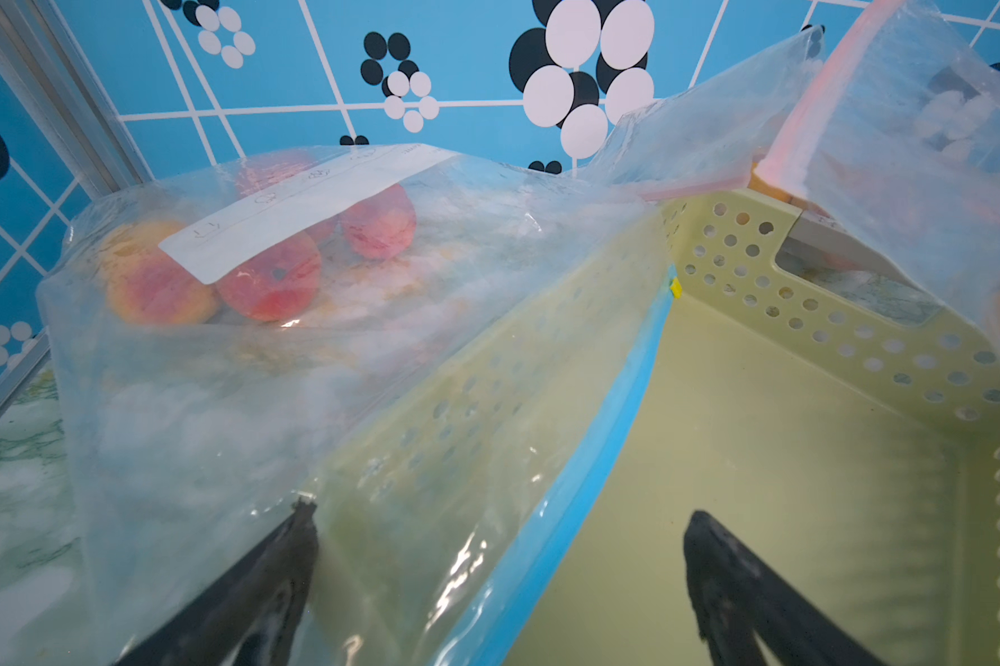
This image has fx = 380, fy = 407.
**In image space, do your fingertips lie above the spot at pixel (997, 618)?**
Yes.

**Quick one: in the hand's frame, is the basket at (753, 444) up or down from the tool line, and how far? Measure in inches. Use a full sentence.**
For the arm to point straight at the basket at (753, 444), its up/down shift in the gripper frame is 2.9 inches down.

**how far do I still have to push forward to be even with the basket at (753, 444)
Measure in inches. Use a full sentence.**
In the pointing direction, the distance still to close between the jaws and the basket at (753, 444) is 4.0 inches.

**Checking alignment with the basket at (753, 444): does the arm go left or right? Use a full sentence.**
Relative to the end effector, the basket at (753, 444) falls on the right.

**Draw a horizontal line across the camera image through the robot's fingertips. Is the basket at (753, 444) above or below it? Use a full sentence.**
In the camera image, the basket at (753, 444) is above the robot's fingertips.

